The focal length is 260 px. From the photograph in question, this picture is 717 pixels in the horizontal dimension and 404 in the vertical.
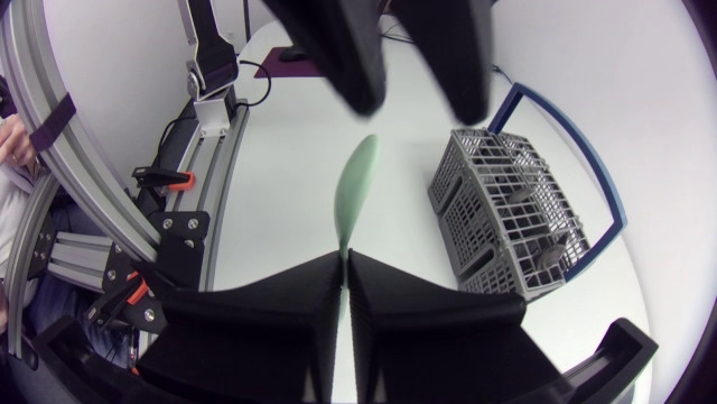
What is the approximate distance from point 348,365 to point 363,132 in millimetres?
382

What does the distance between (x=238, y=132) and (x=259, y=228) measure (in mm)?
188

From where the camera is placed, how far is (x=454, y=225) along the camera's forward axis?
0.305 metres

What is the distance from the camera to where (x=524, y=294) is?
16.8 cm

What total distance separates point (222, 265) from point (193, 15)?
36.1cm

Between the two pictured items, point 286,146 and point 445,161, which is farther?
point 286,146

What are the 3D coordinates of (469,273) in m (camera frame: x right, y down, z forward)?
(0.146, 0.101, 0.269)

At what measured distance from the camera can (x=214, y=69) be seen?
320 millimetres

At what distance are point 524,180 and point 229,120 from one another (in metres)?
0.443

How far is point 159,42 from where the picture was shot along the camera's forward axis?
126.8 centimetres

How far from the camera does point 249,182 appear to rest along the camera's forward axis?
1.225 feet

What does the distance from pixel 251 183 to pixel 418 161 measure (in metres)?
0.281

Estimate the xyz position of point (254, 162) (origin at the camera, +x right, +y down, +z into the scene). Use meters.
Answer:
(-0.155, -0.045, 0.402)

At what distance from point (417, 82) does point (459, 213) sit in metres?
0.479

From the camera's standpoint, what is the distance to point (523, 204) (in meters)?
0.230

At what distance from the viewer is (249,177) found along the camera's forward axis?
379 mm

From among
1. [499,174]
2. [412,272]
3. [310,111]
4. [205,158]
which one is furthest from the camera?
[310,111]

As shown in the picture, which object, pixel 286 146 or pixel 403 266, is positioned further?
pixel 286 146

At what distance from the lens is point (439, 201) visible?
1.127 ft

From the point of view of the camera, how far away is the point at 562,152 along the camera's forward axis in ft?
1.729

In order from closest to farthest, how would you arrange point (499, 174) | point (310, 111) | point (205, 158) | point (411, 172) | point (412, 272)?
1. point (499, 174)
2. point (412, 272)
3. point (205, 158)
4. point (411, 172)
5. point (310, 111)

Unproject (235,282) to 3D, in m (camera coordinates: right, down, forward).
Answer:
(-0.137, 0.113, 0.275)
